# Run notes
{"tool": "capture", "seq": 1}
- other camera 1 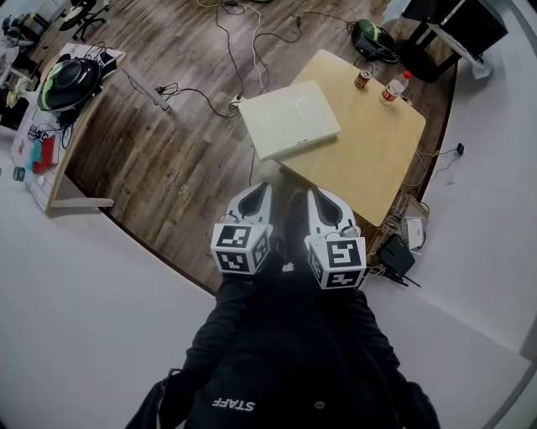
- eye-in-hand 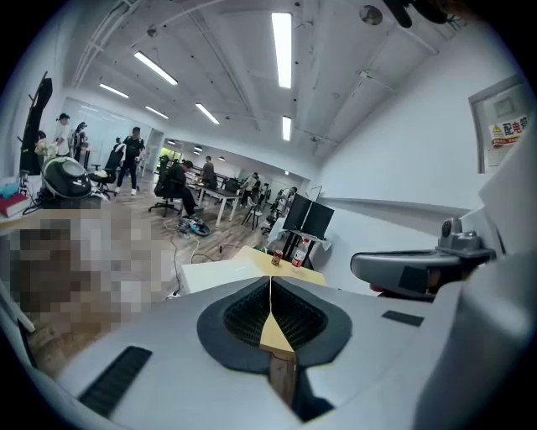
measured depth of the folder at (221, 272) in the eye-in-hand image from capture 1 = 0.46 m
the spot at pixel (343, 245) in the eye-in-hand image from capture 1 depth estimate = 1.65 m
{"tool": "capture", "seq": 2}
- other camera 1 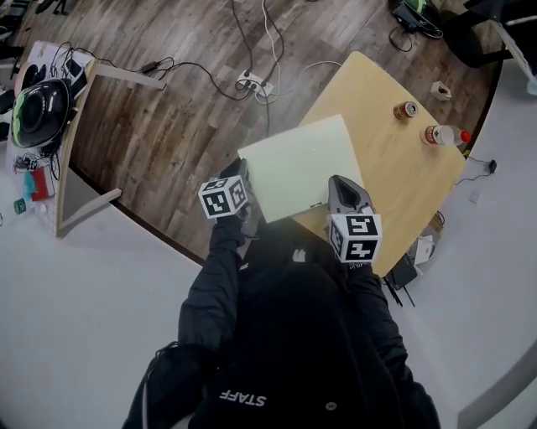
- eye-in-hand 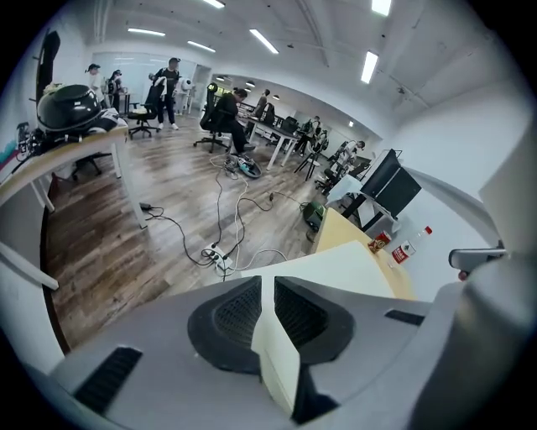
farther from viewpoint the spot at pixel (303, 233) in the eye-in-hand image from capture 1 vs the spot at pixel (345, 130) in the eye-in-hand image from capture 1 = the spot at pixel (345, 130) in the eye-in-hand image from capture 1
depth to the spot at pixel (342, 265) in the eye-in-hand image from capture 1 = 1.50 m
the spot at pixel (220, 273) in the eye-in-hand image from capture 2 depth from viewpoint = 0.81 m
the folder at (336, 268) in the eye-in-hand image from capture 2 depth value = 0.21 m
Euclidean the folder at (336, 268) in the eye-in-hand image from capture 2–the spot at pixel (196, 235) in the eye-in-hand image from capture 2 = 1.02 m
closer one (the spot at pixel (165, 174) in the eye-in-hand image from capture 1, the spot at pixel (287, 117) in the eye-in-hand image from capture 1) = the spot at pixel (165, 174) in the eye-in-hand image from capture 1
